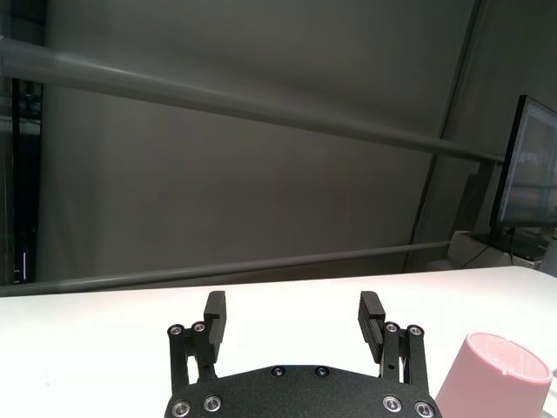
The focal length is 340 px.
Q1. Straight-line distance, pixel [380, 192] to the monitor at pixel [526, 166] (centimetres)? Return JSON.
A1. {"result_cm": 44.7}

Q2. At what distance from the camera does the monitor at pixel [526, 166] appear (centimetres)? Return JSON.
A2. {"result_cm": 98.9}

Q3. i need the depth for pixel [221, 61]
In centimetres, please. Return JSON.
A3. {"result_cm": 79.6}

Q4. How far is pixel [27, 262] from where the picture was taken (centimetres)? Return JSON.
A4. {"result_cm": 71.4}

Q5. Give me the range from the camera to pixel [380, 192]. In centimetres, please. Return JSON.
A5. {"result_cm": 126.4}

